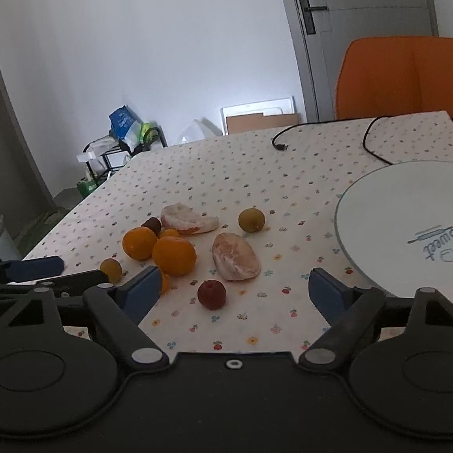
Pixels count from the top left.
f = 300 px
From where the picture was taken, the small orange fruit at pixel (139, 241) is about 306 millimeters away.
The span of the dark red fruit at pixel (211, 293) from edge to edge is 24 millimeters.
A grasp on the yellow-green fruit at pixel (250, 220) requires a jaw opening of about 28 millimeters.
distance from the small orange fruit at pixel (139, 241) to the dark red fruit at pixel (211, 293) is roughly 117 millimeters
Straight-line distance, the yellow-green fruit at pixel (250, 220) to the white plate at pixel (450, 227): 208 millimeters.
